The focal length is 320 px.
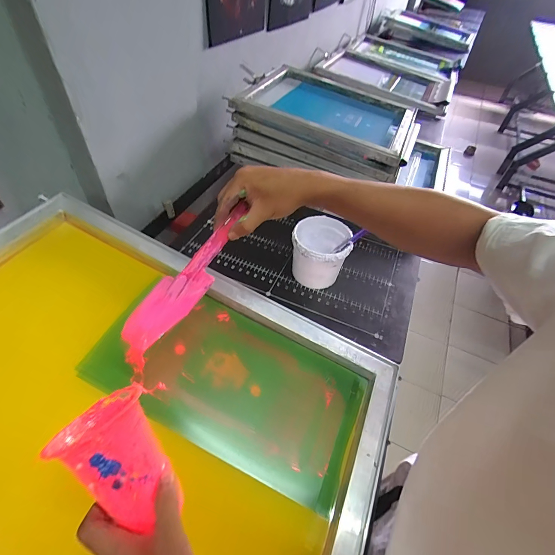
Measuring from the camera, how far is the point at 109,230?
552 mm

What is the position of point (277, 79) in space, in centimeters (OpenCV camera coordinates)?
(0.1, -66.0, 106.8)

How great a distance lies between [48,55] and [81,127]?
12.1 cm

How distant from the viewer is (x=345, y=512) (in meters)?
0.385

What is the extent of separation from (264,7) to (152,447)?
1.626m

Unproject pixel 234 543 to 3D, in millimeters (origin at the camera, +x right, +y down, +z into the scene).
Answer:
(-50, 311, 373)

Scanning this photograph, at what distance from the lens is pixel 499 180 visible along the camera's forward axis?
201.9 cm

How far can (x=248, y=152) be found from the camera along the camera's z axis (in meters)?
0.988

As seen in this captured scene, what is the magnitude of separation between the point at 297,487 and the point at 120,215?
685 millimetres

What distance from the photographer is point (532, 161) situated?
1.919m

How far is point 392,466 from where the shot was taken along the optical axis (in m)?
1.214

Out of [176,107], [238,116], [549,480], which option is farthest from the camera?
[176,107]

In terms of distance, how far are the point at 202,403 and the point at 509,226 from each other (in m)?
0.438

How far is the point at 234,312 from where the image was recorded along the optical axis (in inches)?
21.08

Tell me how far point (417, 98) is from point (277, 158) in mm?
825

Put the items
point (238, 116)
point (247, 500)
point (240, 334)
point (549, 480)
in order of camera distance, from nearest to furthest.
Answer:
point (549, 480) < point (247, 500) < point (240, 334) < point (238, 116)

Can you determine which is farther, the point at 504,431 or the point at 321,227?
the point at 321,227

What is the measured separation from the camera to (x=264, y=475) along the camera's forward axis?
41.9 cm

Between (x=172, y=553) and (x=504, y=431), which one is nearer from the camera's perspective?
(x=172, y=553)

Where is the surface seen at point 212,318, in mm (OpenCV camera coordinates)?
(-105, 67, 521)

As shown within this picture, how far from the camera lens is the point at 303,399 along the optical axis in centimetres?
47.5

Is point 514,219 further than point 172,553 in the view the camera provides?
Yes

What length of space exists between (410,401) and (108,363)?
130.6 centimetres
